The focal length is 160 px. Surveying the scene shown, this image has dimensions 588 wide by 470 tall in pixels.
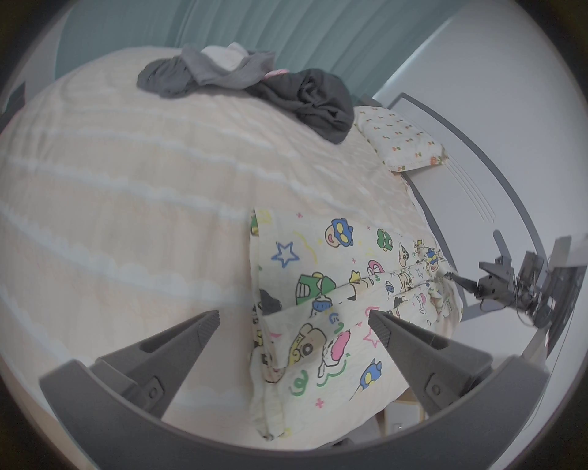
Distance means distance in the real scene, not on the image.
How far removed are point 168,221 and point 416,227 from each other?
2.062 ft

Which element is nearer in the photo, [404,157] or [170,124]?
[170,124]

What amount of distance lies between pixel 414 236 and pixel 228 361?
19.99 inches

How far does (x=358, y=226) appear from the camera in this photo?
22.6 centimetres

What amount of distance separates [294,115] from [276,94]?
85mm

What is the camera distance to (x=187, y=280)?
0.102 metres

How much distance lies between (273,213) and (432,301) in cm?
38.9

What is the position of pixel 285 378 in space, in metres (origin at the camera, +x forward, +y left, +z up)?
(0.085, 0.005, -0.097)

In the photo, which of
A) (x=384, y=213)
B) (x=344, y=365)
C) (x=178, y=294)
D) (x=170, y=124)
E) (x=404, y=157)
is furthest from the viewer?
(x=404, y=157)

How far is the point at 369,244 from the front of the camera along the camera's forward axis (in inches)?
9.12

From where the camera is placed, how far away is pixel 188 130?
17.2 cm

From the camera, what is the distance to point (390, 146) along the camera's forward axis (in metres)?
0.649

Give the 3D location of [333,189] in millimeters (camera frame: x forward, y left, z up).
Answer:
(266, -70, 80)

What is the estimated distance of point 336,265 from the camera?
169mm

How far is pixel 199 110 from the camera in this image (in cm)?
20.7

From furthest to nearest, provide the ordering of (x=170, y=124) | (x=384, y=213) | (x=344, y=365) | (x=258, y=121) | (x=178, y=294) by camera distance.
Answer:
(x=384, y=213) → (x=258, y=121) → (x=170, y=124) → (x=344, y=365) → (x=178, y=294)

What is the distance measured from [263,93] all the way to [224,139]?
29.4cm

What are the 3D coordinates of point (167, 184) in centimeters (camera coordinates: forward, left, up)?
(12.7, 12.3, 5.0)

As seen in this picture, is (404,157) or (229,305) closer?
(229,305)

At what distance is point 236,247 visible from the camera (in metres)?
0.135

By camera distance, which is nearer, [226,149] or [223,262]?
[223,262]

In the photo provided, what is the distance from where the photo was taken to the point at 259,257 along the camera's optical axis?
5.14 inches

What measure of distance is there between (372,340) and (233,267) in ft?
0.530
